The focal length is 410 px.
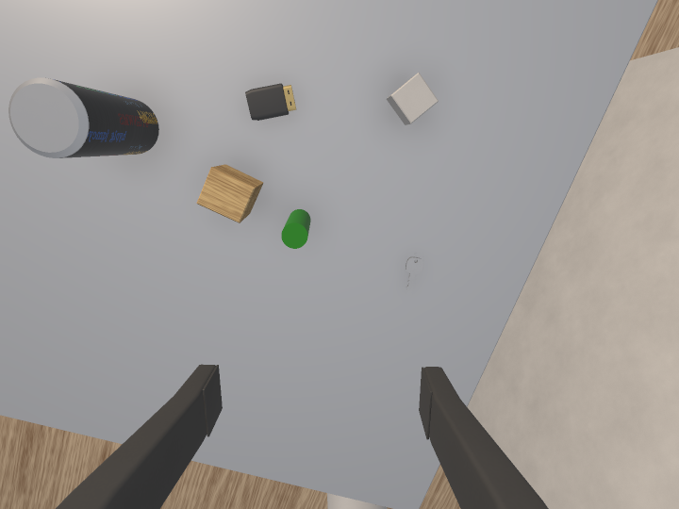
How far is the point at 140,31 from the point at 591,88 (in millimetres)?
448

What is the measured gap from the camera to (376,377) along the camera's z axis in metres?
0.49

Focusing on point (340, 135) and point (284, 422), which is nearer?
point (340, 135)

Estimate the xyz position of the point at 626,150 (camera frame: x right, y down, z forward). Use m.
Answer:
(0.446, -0.162, 0.630)

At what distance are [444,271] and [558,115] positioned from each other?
0.20m

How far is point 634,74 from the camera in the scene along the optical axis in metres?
0.66

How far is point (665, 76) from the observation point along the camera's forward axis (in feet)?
1.96

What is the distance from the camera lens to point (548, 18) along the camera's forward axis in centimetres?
39.4

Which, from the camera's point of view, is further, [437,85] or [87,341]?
[87,341]

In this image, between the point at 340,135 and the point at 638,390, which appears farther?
the point at 638,390

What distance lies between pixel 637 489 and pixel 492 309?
254mm

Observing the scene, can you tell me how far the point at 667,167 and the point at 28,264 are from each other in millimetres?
797

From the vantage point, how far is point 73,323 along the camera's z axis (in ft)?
1.50

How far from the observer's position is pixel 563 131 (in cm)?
42.3

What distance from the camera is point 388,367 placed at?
0.49 meters

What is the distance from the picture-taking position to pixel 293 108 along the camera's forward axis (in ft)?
1.31

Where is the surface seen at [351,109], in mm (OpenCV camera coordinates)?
(12, -146, 409)
